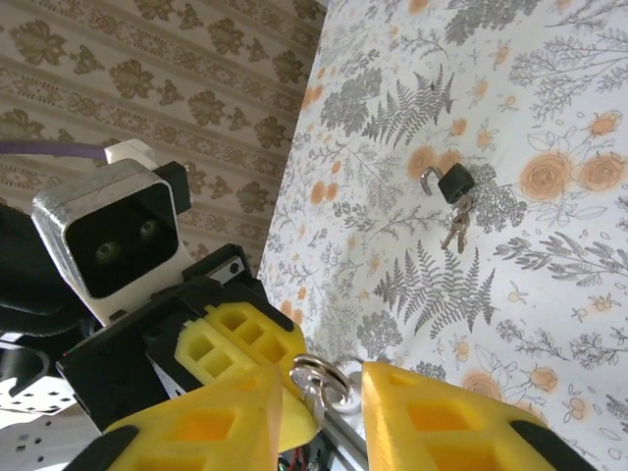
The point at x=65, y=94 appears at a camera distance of 62.2 cm.
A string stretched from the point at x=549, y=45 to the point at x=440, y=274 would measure 23.1 cm.
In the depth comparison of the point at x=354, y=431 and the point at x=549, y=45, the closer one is the point at x=549, y=45.
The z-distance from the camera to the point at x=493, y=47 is 39.1 cm.
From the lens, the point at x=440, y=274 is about 38.9 cm away.
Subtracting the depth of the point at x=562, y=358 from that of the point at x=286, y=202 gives 43.3 cm.
